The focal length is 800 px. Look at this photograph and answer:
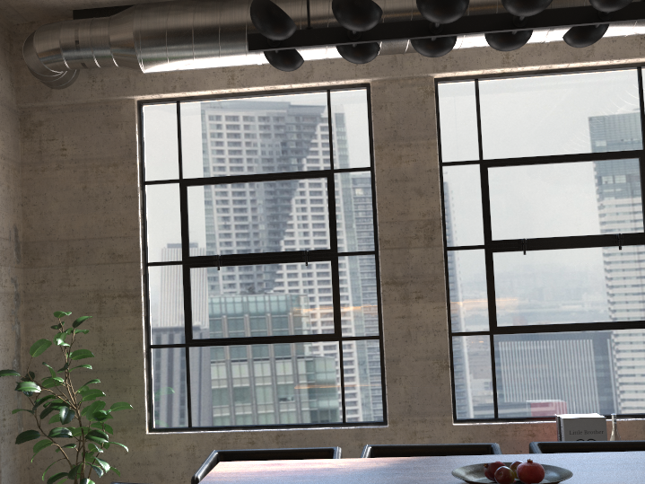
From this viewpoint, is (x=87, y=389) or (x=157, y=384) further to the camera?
(x=157, y=384)

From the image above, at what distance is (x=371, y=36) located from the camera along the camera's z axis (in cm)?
320

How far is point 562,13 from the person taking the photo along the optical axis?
3.18 m

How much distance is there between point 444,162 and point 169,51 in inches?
83.7

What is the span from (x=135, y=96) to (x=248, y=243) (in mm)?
1400

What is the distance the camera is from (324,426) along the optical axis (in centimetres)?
578

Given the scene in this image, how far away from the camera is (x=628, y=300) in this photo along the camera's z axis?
19.0ft

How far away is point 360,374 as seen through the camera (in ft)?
19.1

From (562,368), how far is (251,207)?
254 cm

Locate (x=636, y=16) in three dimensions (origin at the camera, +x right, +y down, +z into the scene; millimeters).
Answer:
(1197, -858, 3160)

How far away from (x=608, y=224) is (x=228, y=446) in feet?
10.4

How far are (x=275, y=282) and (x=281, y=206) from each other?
57 cm

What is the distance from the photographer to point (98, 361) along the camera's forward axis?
19.2 feet

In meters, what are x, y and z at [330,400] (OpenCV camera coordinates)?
(0.06, 1.16, 5.83)

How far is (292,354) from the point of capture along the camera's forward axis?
5871mm

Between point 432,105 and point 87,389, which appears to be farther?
point 432,105

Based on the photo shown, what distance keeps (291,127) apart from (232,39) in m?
0.93

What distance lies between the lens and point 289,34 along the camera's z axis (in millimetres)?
3028

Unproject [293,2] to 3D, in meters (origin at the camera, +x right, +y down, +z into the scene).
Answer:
(-0.19, -1.57, 5.30)

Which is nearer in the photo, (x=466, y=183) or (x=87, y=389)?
(x=87, y=389)

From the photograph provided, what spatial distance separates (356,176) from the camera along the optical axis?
19.6ft
